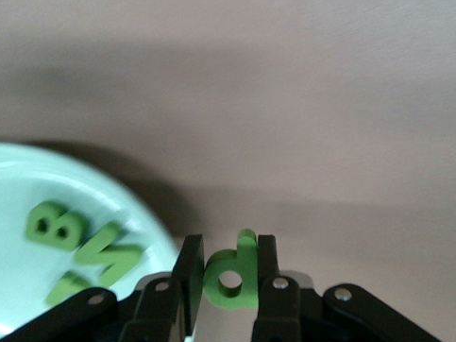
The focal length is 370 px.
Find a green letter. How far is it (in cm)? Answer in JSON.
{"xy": [54, 227], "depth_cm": 20.9}
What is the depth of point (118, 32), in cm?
19.9
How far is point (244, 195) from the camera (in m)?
0.219
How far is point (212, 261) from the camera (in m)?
0.148
